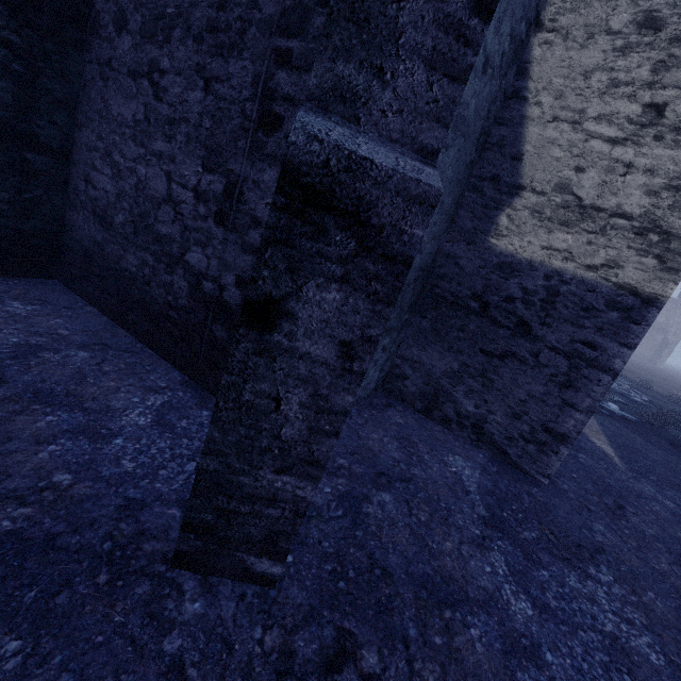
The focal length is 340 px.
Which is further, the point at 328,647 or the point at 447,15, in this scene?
the point at 328,647

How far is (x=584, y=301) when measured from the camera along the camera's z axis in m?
3.99

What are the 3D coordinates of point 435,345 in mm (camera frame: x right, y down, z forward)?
(1361, 68, 4867)

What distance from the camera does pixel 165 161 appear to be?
11.8 ft

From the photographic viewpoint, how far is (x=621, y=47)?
362cm

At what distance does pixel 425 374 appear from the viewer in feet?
16.4

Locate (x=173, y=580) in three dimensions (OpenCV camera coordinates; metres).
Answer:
(-0.91, 1.30, 1.85)

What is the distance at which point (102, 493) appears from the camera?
2168 mm

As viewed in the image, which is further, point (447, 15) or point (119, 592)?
point (119, 592)

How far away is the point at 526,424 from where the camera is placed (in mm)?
4414

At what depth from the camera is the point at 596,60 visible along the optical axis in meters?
3.73

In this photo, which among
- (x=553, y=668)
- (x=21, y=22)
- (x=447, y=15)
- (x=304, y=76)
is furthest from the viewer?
(x=21, y=22)

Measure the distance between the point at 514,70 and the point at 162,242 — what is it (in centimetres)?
452

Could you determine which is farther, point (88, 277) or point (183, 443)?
point (88, 277)

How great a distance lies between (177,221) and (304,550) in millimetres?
3334

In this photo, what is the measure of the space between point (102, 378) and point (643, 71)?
6288 millimetres

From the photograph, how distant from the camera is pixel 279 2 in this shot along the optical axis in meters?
2.79

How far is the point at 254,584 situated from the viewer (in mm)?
1977

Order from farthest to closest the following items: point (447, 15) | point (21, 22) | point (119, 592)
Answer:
1. point (21, 22)
2. point (119, 592)
3. point (447, 15)

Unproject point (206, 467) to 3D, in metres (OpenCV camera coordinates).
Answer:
(-0.66, 0.63, 1.69)

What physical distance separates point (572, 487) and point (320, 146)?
5377 millimetres

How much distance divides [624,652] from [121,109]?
680 cm

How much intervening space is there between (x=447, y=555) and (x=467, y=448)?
2.08 metres
